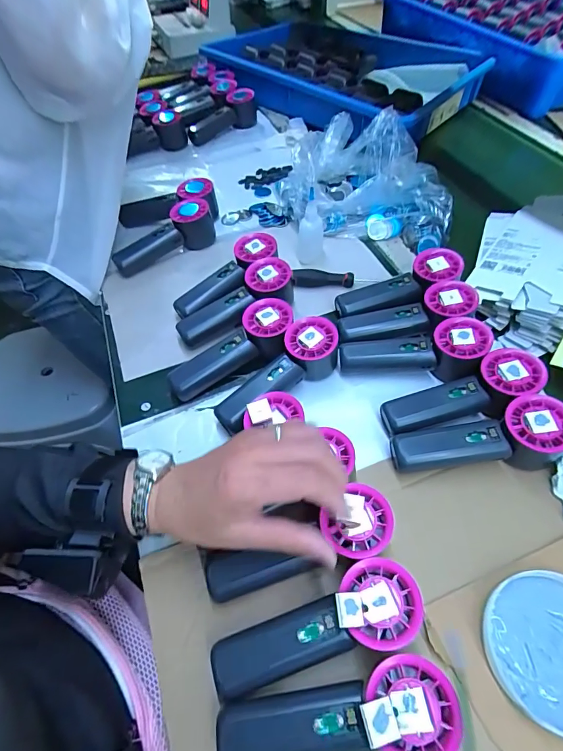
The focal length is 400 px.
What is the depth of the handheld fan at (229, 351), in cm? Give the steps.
Edge pixels: (178, 401), (291, 306)
Real size ≈ 16.6 cm
Size in pixels = √((291 - 178)² + (401 - 306)²) = 148 px
Depth = focal length × real size / size in pixels = 400 × 16.6 / 148 = 44.9 cm
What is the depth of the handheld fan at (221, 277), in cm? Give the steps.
Edge pixels: (176, 313), (272, 235)
Real size ≈ 16.2 cm
Size in pixels = √((272 - 176)² + (313 - 235)²) = 124 px
Depth = focal length × real size / size in pixels = 400 × 16.2 / 124 = 52.3 cm
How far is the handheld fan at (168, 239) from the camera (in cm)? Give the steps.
Edge pixels: (112, 259), (213, 220)
Real size ≈ 16.0 cm
Size in pixels = √((213 - 112)² + (259 - 220)²) = 108 px
Depth = focal length × real size / size in pixels = 400 × 16.0 / 108 = 59.3 cm
